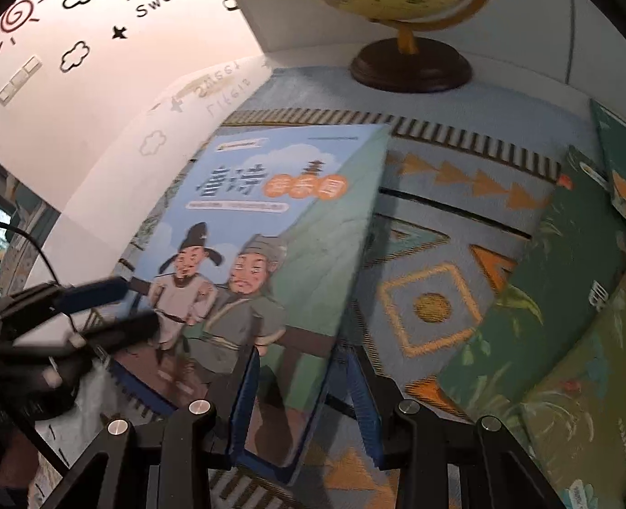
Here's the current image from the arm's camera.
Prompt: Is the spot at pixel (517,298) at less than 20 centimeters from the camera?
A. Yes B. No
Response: A

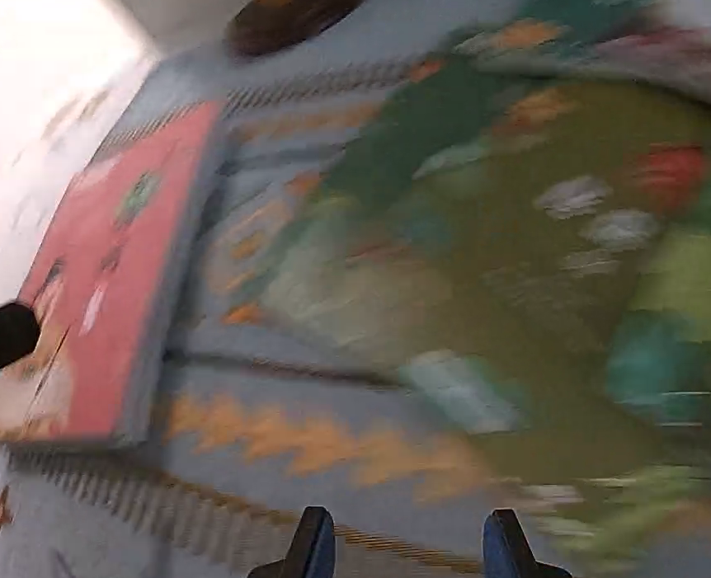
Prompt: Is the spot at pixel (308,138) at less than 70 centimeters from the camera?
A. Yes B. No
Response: A

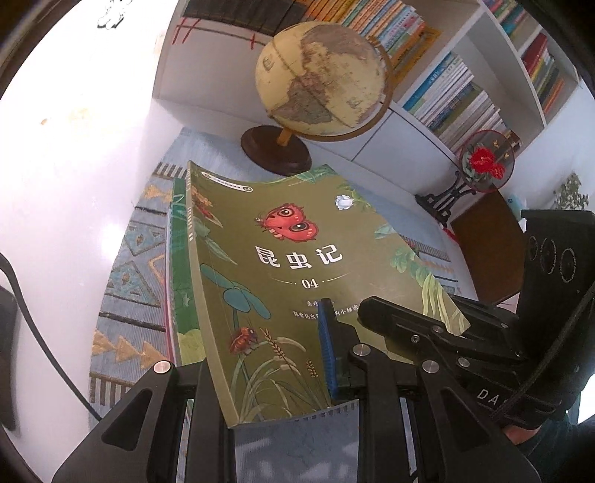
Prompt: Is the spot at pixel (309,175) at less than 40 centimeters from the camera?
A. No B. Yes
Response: B

